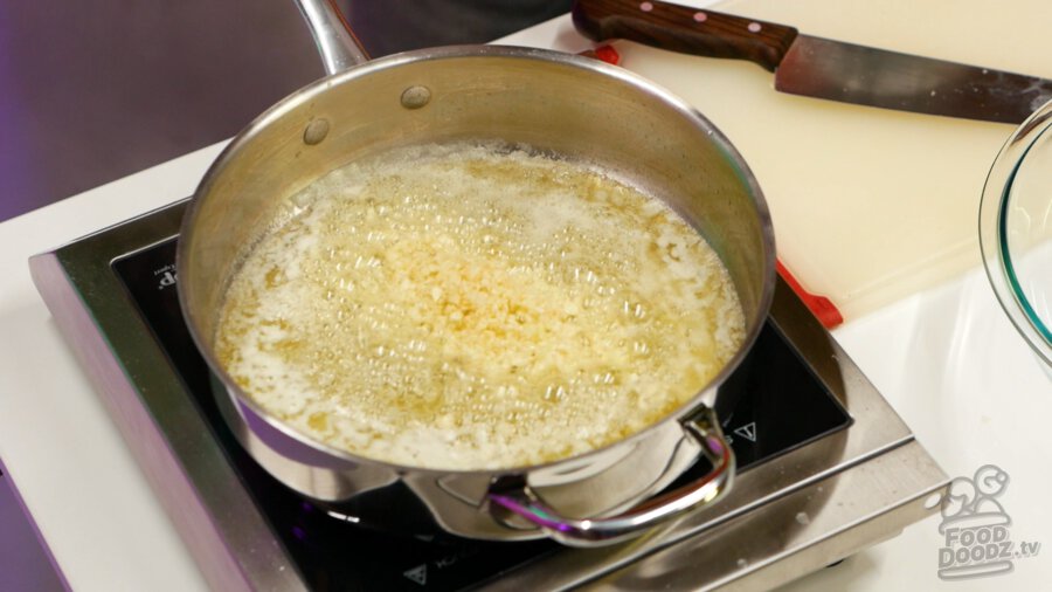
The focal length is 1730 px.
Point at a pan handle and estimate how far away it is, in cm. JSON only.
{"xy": [639, 513], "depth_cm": 70.4}
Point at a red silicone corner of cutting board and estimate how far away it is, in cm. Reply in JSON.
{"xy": [812, 300], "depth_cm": 90.6}
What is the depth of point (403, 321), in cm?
84.3
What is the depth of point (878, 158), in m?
0.988
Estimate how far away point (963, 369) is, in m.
0.893
